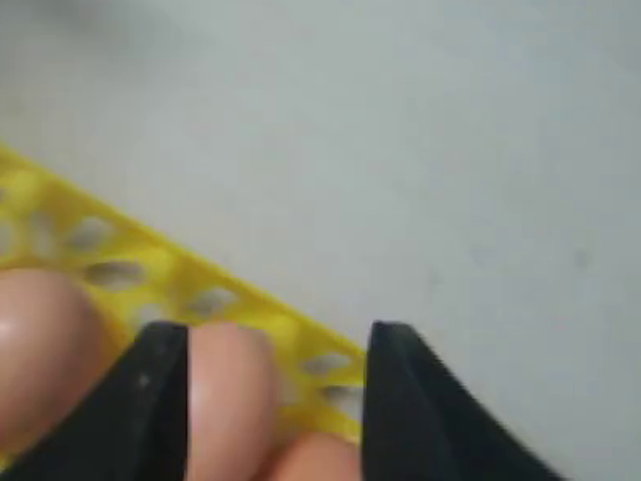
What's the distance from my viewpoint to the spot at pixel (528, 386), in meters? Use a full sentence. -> The range from the camera to the spot at pixel (528, 386) is 0.347 m.
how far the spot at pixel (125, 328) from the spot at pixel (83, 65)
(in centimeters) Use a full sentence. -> The distance separating the spot at pixel (125, 328) and the spot at pixel (83, 65) is roughly 10.8 cm.
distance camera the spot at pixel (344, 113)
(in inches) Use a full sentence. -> In camera coordinates, the spot at pixel (344, 113) has a depth of 13.1 in.
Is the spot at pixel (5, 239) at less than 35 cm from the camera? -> yes
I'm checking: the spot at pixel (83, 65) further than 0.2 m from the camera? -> yes
